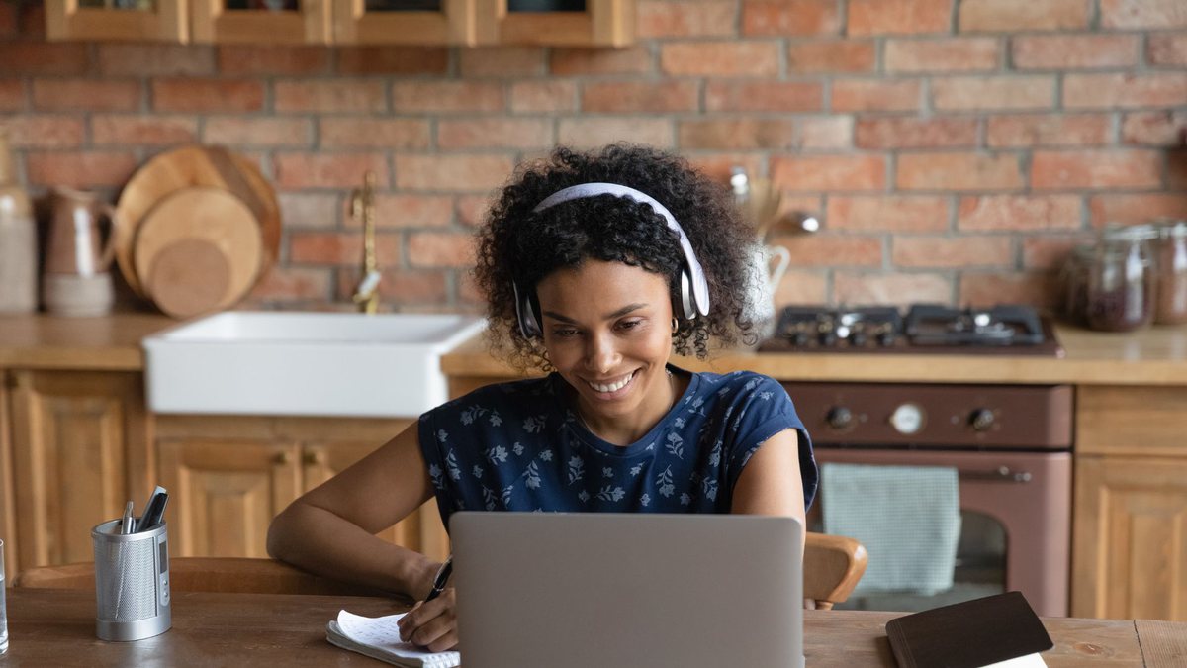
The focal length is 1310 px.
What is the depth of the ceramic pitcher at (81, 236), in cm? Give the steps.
Edge pixels: (81, 190), (81, 277)
Real size ≈ 20.6 cm
Size in the image = 277 - 190 = 87 px
Depth = focal length · real size / size in the image = 1310 · 20.6 / 87 = 310.2 cm
